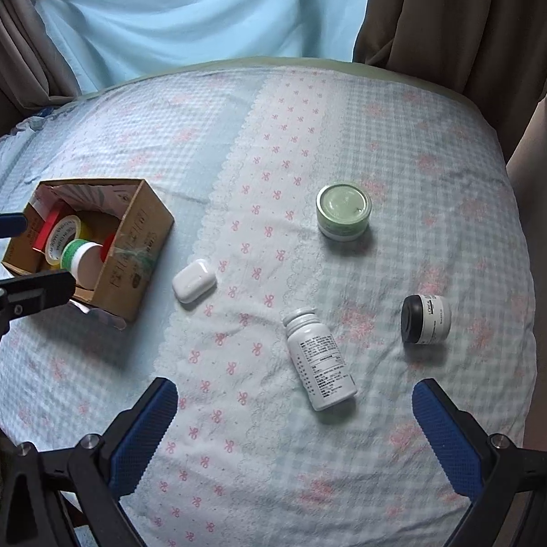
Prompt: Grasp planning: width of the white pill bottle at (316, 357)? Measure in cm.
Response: Around 4.6 cm

